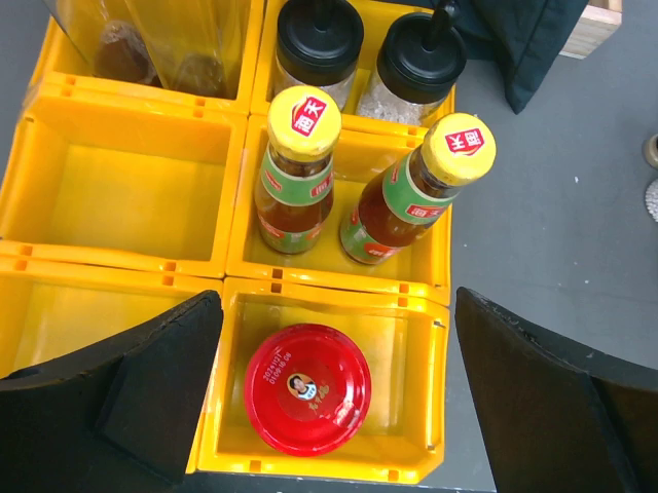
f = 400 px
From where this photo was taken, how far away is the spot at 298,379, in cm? ~20.3 centimetres
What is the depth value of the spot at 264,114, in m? ~0.294 metres
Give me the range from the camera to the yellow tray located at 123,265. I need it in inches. ~10.2 inches
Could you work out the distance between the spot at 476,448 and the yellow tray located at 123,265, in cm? ~31.8 centimetres
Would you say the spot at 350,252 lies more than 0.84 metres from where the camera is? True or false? false
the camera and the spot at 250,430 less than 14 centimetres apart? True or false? false
